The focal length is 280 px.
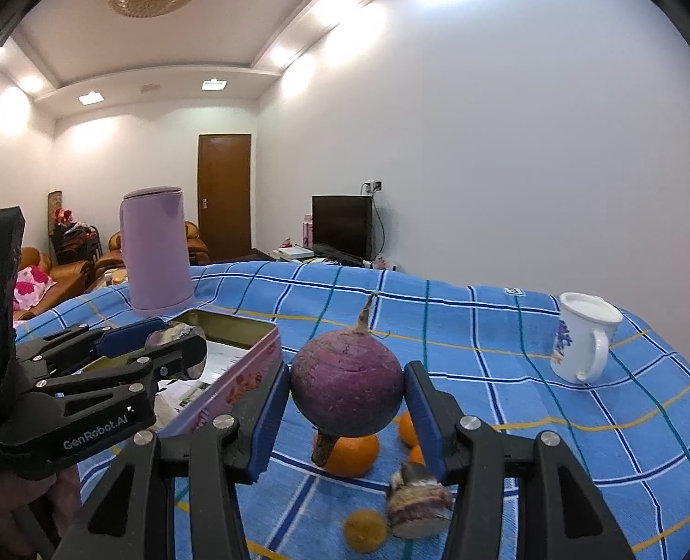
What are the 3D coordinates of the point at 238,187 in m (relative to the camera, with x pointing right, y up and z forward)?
(-1.696, 1.487, 4.138)

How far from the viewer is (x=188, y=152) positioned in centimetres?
354.8

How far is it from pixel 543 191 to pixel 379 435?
1267 mm

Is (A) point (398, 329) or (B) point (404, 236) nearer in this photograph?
(A) point (398, 329)

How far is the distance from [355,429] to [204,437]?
0.06 meters

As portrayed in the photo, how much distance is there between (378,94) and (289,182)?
1658 millimetres

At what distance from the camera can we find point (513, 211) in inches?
44.79

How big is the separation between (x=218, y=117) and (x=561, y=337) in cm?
488.6

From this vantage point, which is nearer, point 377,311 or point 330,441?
point 330,441

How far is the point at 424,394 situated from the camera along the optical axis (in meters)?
0.09

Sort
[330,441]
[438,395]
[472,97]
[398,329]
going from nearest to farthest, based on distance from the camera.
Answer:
[438,395]
[330,441]
[398,329]
[472,97]

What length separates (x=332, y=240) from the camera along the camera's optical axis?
223.6 centimetres

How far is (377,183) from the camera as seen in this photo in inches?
74.71

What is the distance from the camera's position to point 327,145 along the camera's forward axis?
93.53 inches

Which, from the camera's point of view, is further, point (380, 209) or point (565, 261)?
point (380, 209)

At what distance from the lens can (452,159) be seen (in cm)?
137.1

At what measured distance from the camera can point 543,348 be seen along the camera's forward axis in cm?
33.7

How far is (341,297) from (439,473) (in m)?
0.40

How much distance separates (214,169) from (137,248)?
419.0 centimetres

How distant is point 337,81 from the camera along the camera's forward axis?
2113 millimetres

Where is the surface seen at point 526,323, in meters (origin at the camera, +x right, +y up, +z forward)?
(0.275, -0.063, 0.362)

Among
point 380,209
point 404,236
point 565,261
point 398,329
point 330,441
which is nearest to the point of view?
point 330,441

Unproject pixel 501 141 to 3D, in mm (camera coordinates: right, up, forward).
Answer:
(755, 683, 1103)
